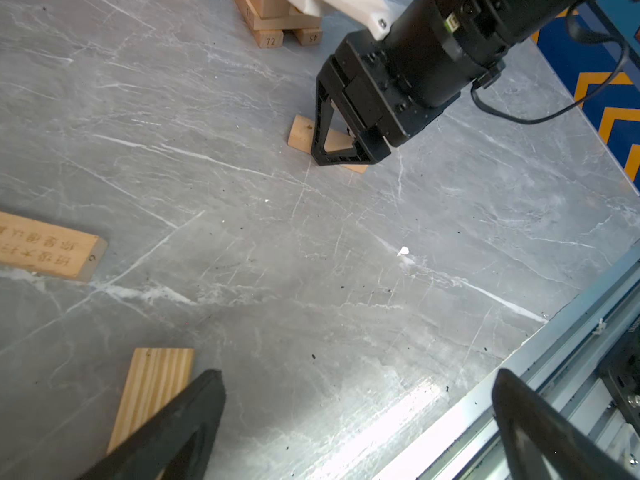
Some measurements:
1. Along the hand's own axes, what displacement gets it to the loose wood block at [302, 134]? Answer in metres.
0.047 m left, then 0.043 m up, then 0.197 m forward
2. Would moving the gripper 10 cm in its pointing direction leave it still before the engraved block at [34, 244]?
No
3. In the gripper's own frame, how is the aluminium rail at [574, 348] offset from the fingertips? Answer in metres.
0.232 m right, then 0.155 m down, then 0.146 m forward
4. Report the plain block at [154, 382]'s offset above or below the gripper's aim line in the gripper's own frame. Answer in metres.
0.054 m down
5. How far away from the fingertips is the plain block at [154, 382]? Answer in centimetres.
13.0 cm
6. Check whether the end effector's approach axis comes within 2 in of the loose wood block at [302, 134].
No
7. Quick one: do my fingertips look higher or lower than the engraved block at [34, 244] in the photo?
Lower
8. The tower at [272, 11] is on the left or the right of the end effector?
Left
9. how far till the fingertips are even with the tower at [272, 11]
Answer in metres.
0.258 m
